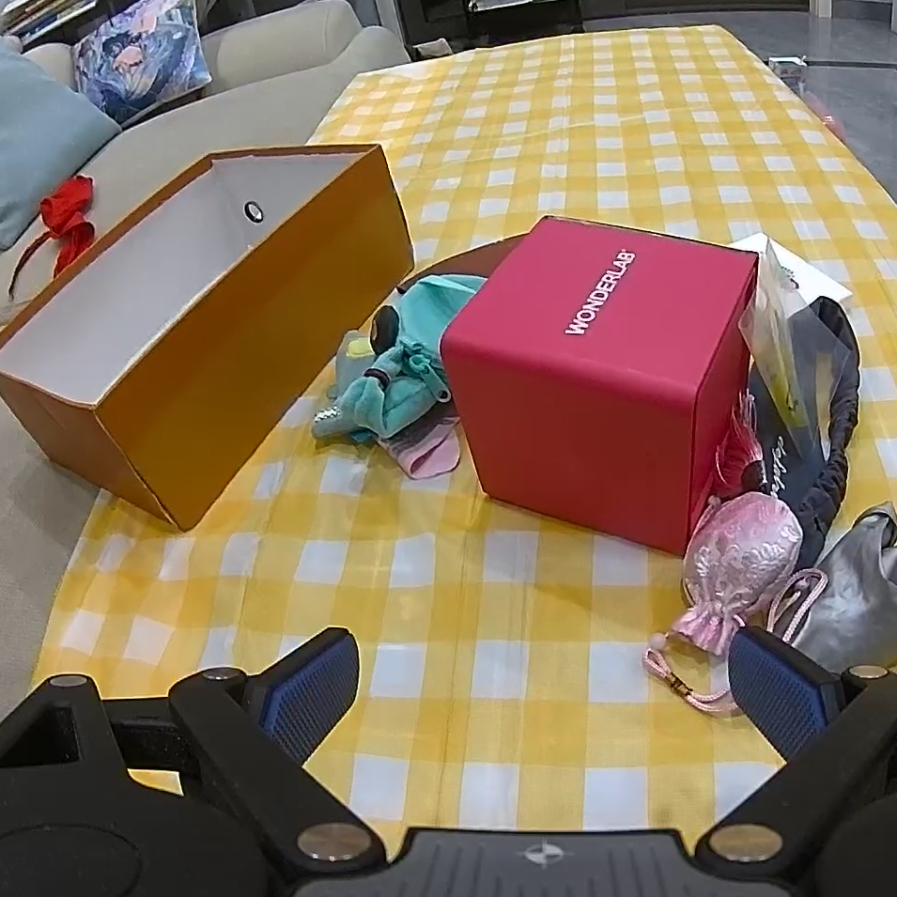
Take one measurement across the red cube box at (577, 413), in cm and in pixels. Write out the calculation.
Real size ≈ 15.5 cm
Edge pixels: (547, 514), (634, 230)
Apparent size = √((634 − 547)² + (514 − 230)²) = 297 px
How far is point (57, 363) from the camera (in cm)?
47.8
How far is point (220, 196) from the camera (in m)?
0.585
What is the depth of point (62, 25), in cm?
112.0
